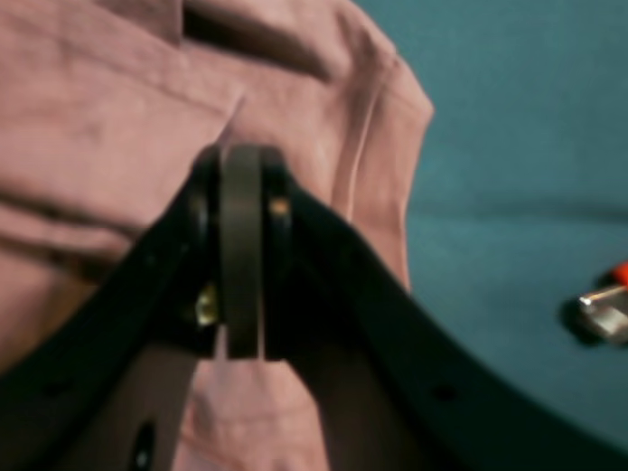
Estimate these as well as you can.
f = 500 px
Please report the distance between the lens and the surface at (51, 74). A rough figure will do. Roughly 17 centimeters
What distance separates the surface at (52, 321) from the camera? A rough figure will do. Roughly 19 centimeters
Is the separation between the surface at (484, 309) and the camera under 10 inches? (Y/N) Y
